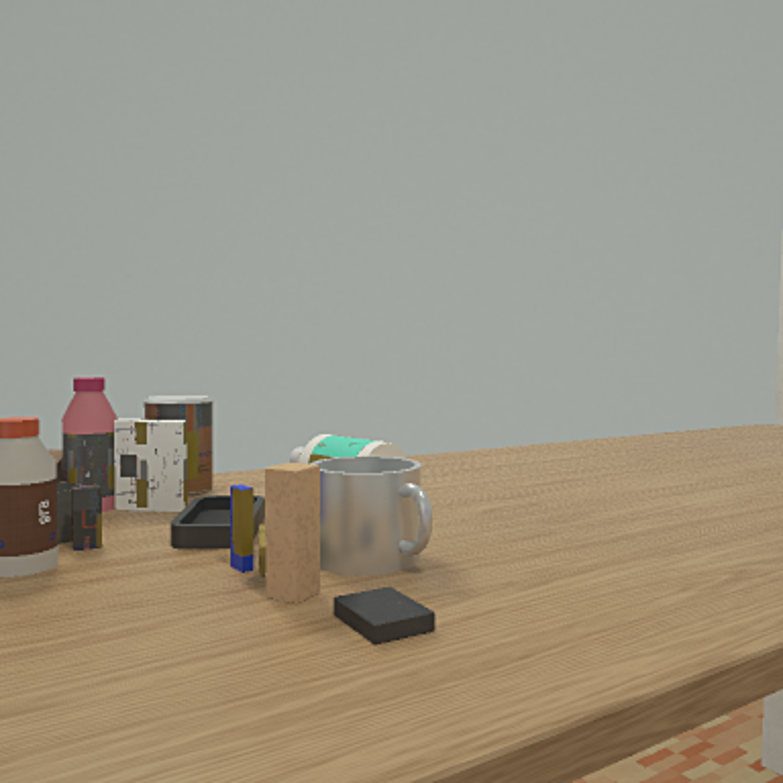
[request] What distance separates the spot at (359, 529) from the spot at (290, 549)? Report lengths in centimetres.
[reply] Approximately 7.4 centimeters
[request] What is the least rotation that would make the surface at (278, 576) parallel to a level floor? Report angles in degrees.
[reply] Approximately 90 deg
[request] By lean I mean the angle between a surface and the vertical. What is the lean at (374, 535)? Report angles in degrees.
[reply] Approximately 0 deg
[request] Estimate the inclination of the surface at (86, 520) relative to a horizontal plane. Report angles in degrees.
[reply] Approximately 90 deg
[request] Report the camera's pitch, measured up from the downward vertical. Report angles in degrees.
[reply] Approximately 86 deg
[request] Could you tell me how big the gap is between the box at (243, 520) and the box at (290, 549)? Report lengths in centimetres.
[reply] Approximately 5.3 centimeters
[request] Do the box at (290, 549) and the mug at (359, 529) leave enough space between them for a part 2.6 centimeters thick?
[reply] Yes
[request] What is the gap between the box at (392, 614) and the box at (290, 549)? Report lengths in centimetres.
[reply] Approximately 3.5 centimeters
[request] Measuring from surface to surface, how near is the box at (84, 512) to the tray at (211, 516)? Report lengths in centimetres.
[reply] Approximately 5.5 centimeters
